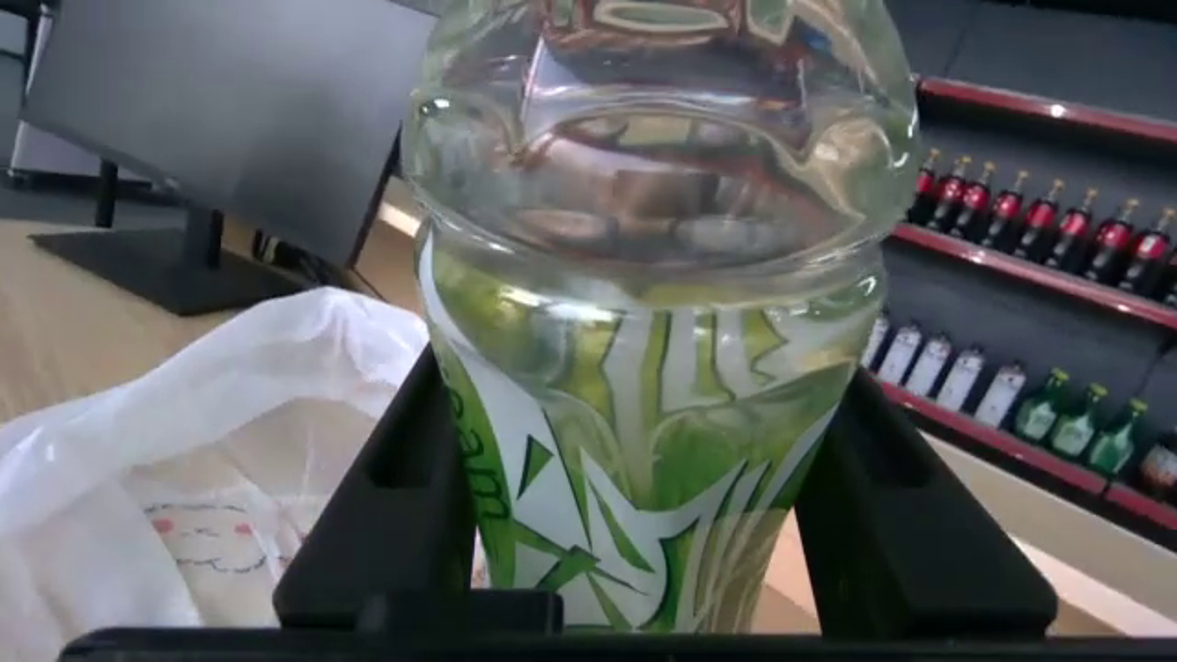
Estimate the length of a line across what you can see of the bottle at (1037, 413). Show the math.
Real size ≈ 18.2 cm
Endpoints: (1021, 438), (1065, 372)
Size in the image = √((1065 - 1021)² + (438 - 372)²) = 79 px
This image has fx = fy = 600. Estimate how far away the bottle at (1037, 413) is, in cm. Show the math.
Depth = focal length × real size / size in the image = 600 × 18.2 / 79 = 138.2 cm
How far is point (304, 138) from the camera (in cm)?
68.1
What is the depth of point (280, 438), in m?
0.469
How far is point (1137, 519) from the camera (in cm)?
120.9
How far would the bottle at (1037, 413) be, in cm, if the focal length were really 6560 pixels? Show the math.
Depth = focal length × real size / size in the image = 6560 × 18.2 / 79 = 1511.3 cm
